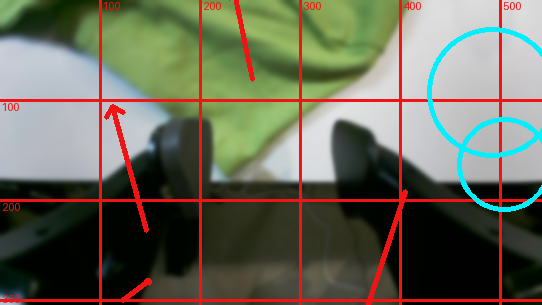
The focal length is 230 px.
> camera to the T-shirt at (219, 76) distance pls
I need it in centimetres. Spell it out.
fourteen centimetres
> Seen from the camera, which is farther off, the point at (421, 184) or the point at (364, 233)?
the point at (364, 233)
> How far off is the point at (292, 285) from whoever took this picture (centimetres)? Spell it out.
ninety-six centimetres
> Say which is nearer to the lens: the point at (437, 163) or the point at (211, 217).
the point at (437, 163)
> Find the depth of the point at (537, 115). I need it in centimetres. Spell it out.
seventeen centimetres
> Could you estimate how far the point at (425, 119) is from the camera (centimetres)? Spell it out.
sixteen centimetres
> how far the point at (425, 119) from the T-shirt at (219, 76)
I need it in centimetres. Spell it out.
fourteen centimetres
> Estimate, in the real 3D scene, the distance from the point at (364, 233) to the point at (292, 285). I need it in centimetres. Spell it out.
thirty-seven centimetres
